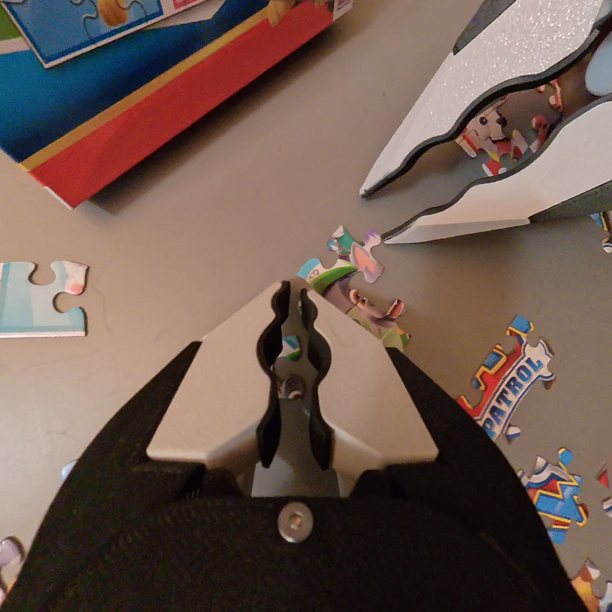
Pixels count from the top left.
> Could you estimate how much farther pixel [611, 396] is from the camera than pixel [26, 473]? Tell me briefly.
Roughly 6.3 cm.
> Which is closer to where the photo was taken from, pixel [189, 24] or pixel [385, 281]? Tell me briefly.
Should be pixel [189, 24].
> Okay, pixel [237, 123] versus pixel [380, 12]: which one's closer to the camera? Tell me briefly.
pixel [237, 123]
> Pixel [611, 396] to pixel [385, 281], how far? Tell me briefly.
They're about 16.0 cm apart.
> How far is pixel [237, 123] from pixel [26, 473]? Tell me briefly.
Best guess: 19.3 cm.
> Say the depth of pixel [415, 174]. Tell me briefly.
Somewhere near 18.1 cm.
